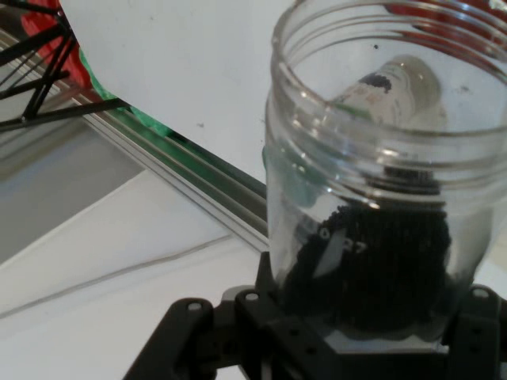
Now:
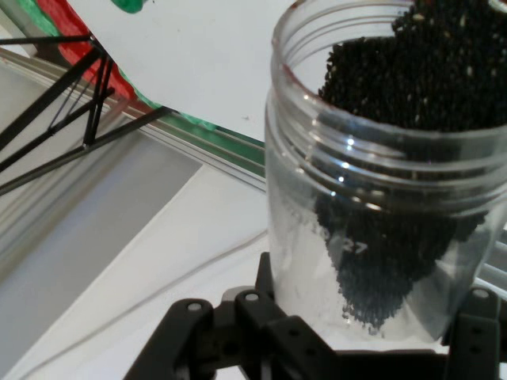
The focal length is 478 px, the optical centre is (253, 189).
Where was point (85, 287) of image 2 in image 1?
out of view
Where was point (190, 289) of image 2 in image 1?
[102, 294]
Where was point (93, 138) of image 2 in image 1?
[33, 114]
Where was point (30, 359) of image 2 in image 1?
out of view
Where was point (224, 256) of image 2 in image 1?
[146, 265]
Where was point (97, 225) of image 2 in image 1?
[15, 208]
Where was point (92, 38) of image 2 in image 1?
[59, 13]
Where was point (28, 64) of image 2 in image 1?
out of view
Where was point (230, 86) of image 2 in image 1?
[194, 89]
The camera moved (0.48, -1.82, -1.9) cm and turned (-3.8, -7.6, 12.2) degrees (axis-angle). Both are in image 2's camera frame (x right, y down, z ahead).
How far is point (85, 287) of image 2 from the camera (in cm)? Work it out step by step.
In image 1: out of view, so can't triangulate
Estimated depth ≈ 85.9 cm
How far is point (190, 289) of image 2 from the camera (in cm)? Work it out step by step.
In image 1: (102, 294)
Lens distortion: small
Without the rotation = (102, 294) rotated by (3.8, 7.6, -12.2) degrees = (191, 280)
Parallax in y = 280 - 289 = -9 px, too small to triangulate
Estimated depth ≈ 74.2 cm
